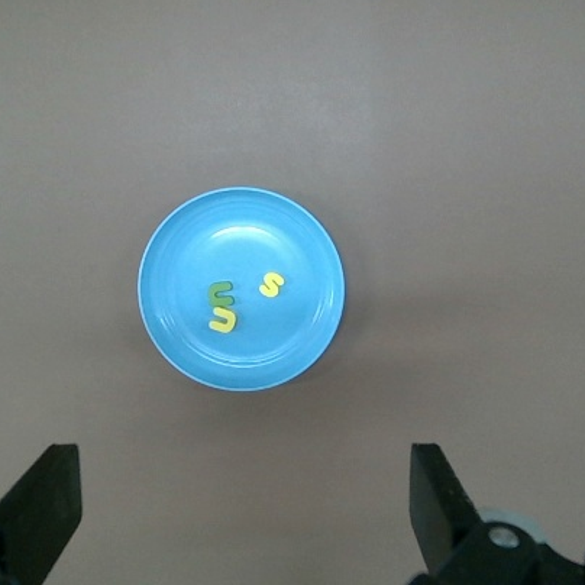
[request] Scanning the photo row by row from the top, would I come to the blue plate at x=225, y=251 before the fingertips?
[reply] Yes
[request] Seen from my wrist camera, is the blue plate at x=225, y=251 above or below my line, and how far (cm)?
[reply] up 2.1
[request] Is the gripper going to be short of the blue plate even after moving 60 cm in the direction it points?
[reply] No
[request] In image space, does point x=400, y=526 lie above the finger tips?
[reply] No
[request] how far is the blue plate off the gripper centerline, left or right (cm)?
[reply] left 4.7
